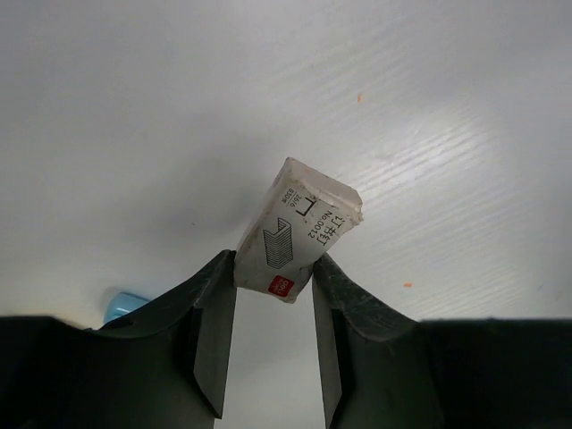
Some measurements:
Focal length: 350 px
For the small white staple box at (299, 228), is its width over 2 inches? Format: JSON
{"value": false}

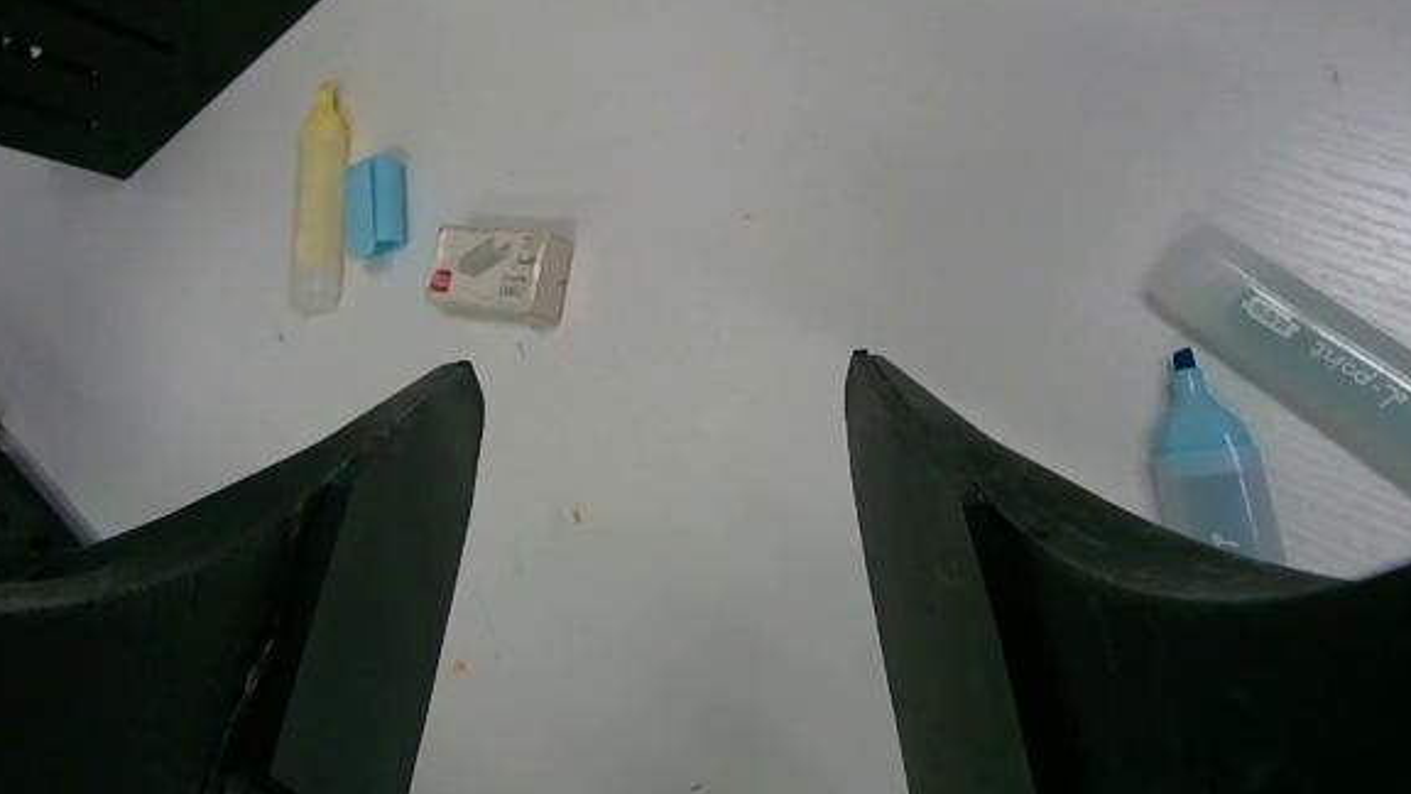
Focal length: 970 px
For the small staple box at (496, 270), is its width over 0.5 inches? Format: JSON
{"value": true}

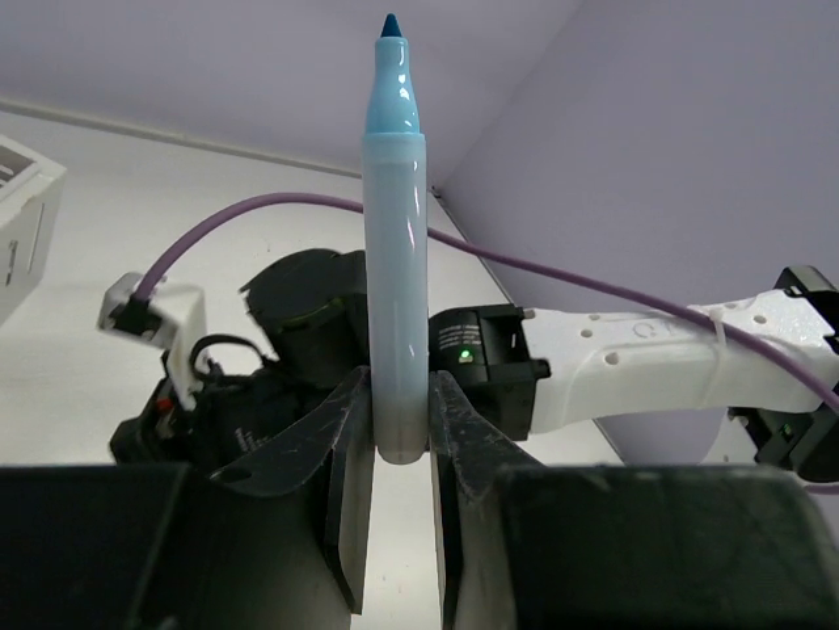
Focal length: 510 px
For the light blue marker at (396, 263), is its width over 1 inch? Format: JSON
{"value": false}

